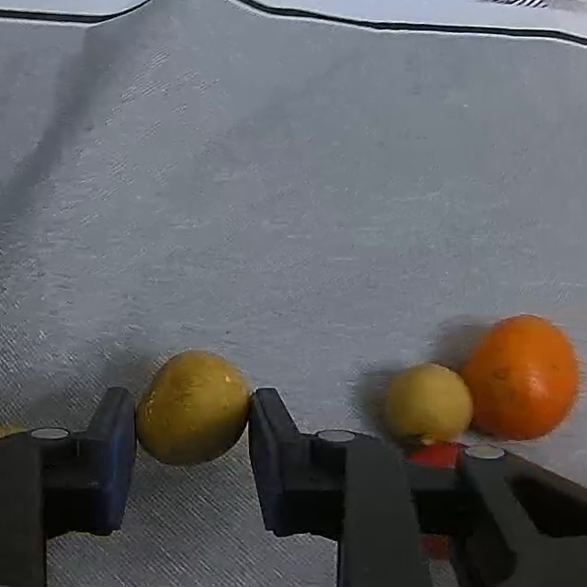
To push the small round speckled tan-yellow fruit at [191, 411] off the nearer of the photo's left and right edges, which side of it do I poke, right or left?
right
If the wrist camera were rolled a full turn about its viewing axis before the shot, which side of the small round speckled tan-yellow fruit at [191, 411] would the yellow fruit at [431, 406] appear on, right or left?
right
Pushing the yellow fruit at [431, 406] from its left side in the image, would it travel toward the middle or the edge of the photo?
the edge
